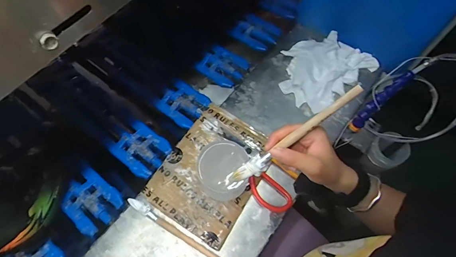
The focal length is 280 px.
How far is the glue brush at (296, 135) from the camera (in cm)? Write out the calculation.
Edges: (227, 187), (362, 87)
True span across the view ~ 20.6 cm
Span in pixels = sqrt((362 - 227)**2 + (187 - 87)**2) = 168 px
Depth = focal length * true span / span in pixels = 280 * 20.6 / 168 = 34.3 cm
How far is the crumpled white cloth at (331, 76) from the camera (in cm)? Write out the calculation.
Edges: (296, 107), (368, 53)
True span across the view ~ 20.7 cm
Span in pixels = sqrt((368 - 296)**2 + (107 - 53)**2) = 90 px
Depth = focal length * true span / span in pixels = 280 * 20.7 / 90 = 64.4 cm
